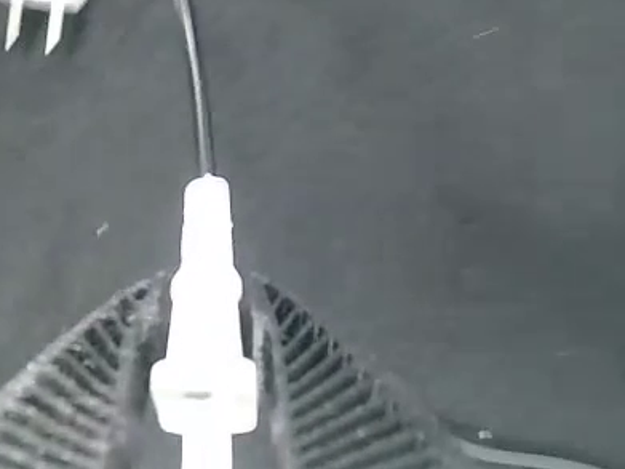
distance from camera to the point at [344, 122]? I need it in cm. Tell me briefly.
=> Estimated at 22.9 cm.
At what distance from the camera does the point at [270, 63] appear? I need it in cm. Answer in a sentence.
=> I'd say 22.5 cm.
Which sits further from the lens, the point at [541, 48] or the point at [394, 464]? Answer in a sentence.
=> The point at [541, 48] lies farther out.
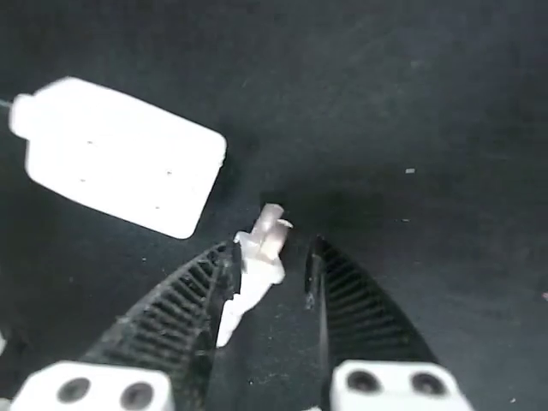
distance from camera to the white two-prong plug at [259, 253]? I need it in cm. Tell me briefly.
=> Estimated at 12.2 cm.
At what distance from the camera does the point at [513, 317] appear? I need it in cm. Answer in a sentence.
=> I'd say 15.5 cm.
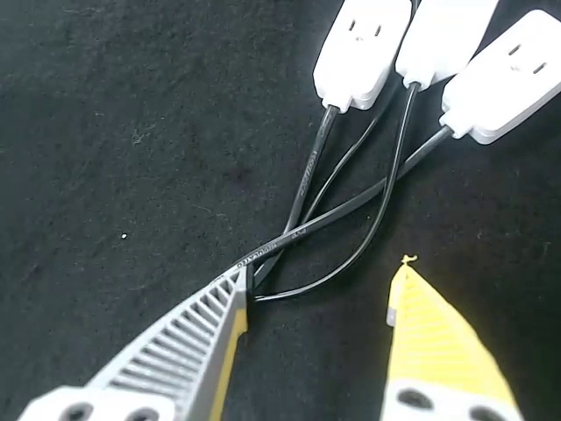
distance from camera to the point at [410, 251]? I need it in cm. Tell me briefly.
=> Estimated at 16.3 cm.
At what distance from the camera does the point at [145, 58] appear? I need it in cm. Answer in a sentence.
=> I'd say 22.0 cm.
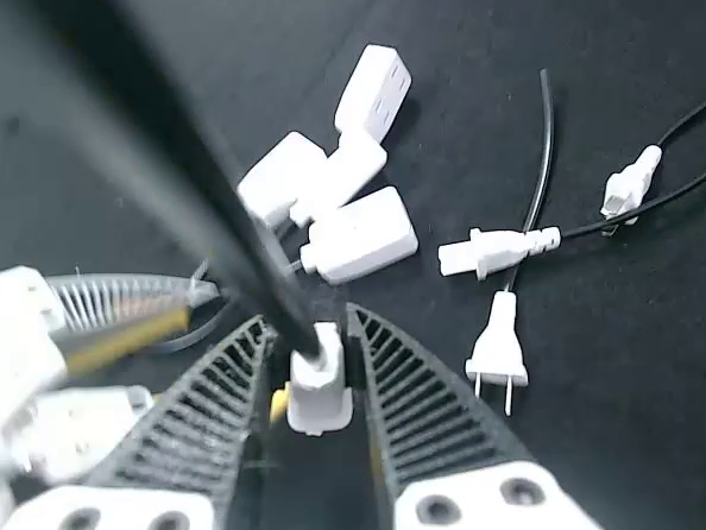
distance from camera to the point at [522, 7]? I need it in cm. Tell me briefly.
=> Estimated at 32.4 cm.
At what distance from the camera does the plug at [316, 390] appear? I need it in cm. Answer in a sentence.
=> I'd say 11.7 cm.
